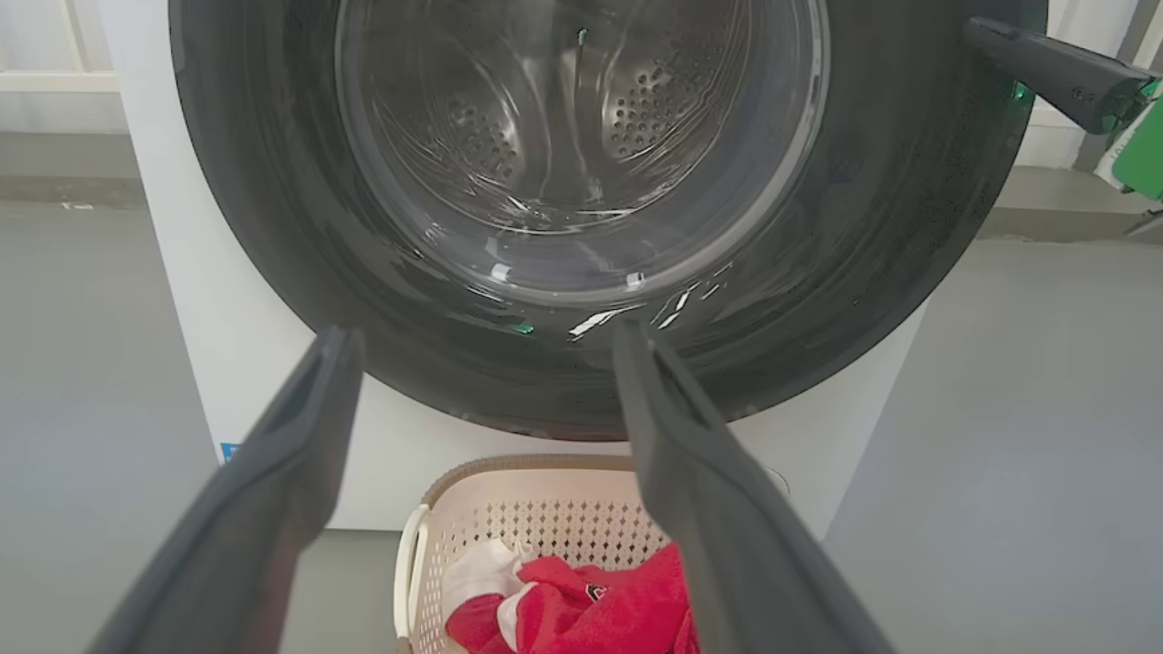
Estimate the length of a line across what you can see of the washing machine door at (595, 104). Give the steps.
Actual size ≈ 49.5 cm
Edge pixels: (181, 104), (1028, 104)
Size in the image = 1028 - 181 = 847 px
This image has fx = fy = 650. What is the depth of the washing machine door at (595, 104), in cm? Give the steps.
Depth = focal length × actual size / size in the image = 650 × 49.5 / 847 = 38.0 cm
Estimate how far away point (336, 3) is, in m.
0.411
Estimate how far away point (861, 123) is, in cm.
40.4
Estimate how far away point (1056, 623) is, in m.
0.611
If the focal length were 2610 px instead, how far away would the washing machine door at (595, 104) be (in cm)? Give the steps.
Depth = focal length × actual size / size in the image = 2610 × 49.5 / 847 = 152.5 cm
